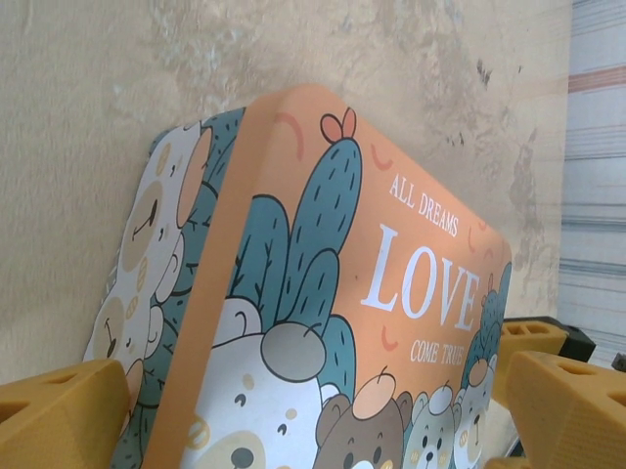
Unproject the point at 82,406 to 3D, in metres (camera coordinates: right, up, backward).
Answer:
(-0.047, -0.036, -0.078)

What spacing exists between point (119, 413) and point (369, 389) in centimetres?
6.8

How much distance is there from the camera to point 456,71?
298mm

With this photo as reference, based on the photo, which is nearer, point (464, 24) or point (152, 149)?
point (152, 149)

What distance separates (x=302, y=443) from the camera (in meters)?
0.095

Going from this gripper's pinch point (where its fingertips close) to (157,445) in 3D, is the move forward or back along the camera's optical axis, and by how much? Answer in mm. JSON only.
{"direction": "back", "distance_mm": 17}

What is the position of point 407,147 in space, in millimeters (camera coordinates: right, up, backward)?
(66, 57, -256)

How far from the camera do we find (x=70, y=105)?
117 mm

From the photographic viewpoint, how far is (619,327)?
0.607 metres

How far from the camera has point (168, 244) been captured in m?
0.101

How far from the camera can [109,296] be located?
0.409ft

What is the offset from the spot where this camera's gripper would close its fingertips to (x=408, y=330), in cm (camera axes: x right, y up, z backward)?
(3.3, 0.1, -3.4)

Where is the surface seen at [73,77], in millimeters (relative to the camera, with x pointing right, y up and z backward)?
(-73, 48, -117)

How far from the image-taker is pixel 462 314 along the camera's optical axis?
0.520ft

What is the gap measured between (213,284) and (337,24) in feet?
0.567

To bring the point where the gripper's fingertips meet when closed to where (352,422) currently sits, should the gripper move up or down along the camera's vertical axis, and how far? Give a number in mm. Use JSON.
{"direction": "down", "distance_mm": 21}

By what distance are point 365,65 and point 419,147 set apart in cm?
7.5

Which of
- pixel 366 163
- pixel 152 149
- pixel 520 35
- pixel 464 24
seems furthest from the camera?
pixel 520 35

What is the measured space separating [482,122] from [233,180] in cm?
32.0

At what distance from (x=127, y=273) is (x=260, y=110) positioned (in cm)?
6.7

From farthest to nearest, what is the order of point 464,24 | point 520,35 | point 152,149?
point 520,35 > point 464,24 > point 152,149

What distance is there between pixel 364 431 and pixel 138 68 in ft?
0.459

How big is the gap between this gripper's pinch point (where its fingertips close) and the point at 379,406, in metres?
0.038

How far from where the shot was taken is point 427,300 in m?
0.136

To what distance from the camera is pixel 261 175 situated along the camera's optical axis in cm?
8.1

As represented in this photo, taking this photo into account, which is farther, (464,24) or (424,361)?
(464,24)
